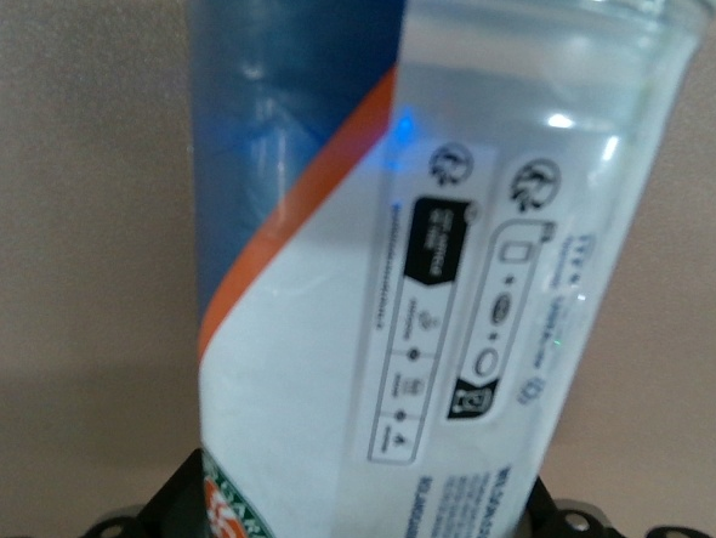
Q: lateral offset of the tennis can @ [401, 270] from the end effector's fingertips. 1.1cm to the right
